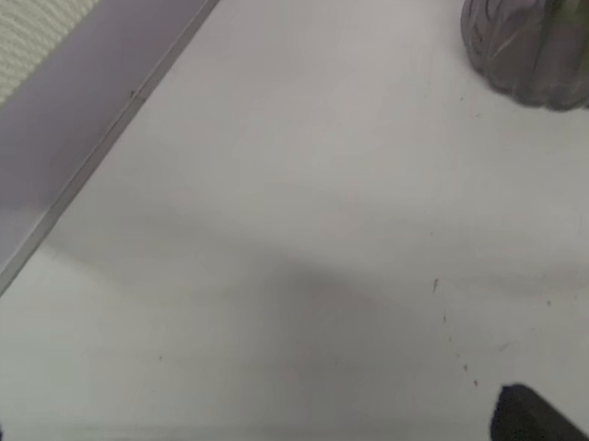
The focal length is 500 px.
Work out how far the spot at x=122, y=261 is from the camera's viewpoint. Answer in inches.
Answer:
About 10.7in.
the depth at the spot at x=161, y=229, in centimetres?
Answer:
About 27.7cm.
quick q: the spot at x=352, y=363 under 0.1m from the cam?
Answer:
No.
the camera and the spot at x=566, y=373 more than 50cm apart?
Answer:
No.
